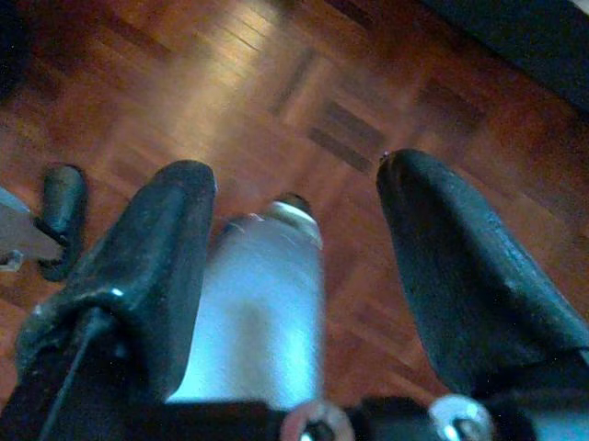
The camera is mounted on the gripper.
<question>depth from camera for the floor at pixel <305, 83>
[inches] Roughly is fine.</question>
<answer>24 inches</answer>
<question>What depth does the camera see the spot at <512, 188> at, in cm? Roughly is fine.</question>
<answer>64 centimeters</answer>
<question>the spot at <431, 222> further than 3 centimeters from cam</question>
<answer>yep</answer>
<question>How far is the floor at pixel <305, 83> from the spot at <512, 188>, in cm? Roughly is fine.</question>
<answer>40 centimeters</answer>
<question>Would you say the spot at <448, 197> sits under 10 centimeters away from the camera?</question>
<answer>yep</answer>
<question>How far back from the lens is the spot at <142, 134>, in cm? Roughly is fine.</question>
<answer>62 centimeters</answer>
